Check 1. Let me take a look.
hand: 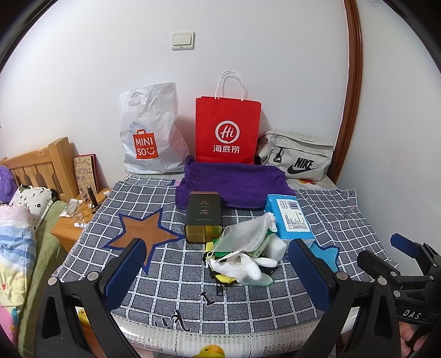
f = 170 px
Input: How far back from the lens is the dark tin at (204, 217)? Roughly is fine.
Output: approximately 14 inches
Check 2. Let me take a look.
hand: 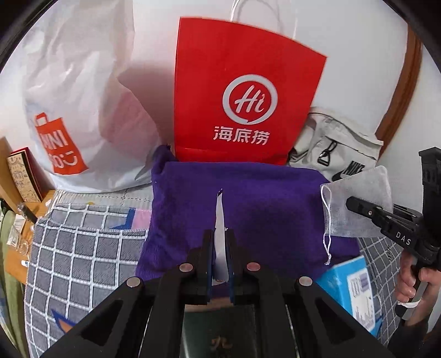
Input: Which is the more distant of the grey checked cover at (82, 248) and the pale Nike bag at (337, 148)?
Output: the pale Nike bag
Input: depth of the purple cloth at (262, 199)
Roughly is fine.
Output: approximately 12 inches
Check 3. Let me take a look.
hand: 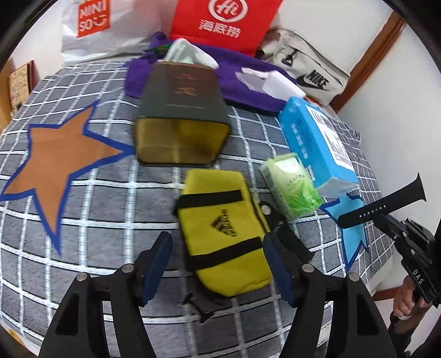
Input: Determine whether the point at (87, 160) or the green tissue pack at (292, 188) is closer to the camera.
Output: the point at (87, 160)
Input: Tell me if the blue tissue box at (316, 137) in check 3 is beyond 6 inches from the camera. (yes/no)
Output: yes
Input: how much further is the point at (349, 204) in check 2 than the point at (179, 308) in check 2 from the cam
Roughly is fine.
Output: approximately 5 inches
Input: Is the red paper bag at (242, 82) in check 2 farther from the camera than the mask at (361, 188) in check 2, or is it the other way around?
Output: the red paper bag
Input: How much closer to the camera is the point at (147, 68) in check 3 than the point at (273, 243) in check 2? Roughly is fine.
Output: 3 inches
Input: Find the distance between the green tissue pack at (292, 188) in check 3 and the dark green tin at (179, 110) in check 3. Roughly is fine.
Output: approximately 5 inches
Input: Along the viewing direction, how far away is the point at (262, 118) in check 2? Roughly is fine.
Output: approximately 10 inches
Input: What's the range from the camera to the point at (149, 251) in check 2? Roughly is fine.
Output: approximately 7 inches
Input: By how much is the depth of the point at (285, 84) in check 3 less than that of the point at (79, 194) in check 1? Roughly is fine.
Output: 19 inches
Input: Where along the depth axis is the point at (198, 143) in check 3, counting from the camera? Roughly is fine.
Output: approximately 6 inches
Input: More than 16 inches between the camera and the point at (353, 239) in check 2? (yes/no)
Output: no
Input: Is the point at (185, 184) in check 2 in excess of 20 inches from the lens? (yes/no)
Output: no
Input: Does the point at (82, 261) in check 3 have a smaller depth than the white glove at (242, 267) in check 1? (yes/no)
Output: yes
